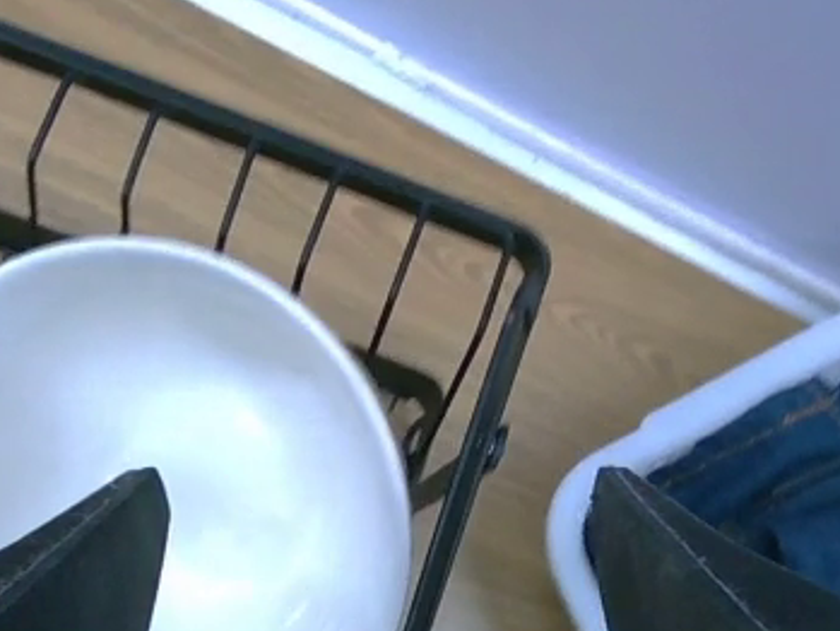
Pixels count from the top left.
**What is the distance that the fingertips are from the white bowl seen at <95, 360>? I need it in centimetres.**
roughly 8.6 cm

